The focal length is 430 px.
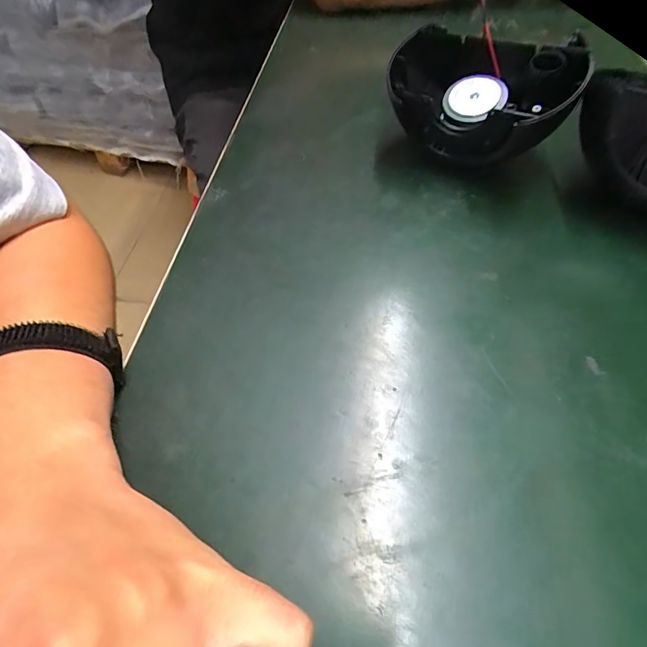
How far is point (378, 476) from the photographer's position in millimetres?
201

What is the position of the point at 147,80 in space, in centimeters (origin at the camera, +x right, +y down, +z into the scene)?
(-52.6, -72.8, 127.7)

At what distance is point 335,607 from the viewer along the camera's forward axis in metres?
0.171

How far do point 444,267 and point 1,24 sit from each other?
178.0cm

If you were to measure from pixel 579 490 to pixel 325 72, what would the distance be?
54.0 cm

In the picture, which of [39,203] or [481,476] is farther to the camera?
[39,203]

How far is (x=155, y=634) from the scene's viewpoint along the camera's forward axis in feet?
0.321

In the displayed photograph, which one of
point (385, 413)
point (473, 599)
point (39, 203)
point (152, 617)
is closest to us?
point (152, 617)

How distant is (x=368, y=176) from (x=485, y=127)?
0.097 meters

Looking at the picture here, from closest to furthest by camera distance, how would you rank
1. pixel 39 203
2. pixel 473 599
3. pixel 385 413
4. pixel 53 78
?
1. pixel 473 599
2. pixel 385 413
3. pixel 39 203
4. pixel 53 78

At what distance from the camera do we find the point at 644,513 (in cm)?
18.7

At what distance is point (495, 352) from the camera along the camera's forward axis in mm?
239

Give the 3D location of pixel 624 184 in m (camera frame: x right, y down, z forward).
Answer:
(0.199, -0.092, 0.282)

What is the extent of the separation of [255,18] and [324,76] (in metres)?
0.193

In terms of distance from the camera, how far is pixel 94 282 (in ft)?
0.904

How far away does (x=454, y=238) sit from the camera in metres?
0.300

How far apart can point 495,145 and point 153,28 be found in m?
0.760

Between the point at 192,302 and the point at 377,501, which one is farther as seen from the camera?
the point at 192,302

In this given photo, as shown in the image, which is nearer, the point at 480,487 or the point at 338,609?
the point at 338,609

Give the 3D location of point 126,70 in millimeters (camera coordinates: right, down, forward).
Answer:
(-593, -762, 1285)

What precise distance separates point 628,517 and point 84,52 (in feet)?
5.532

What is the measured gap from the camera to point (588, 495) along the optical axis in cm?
19.2

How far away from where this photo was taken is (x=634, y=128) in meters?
0.263
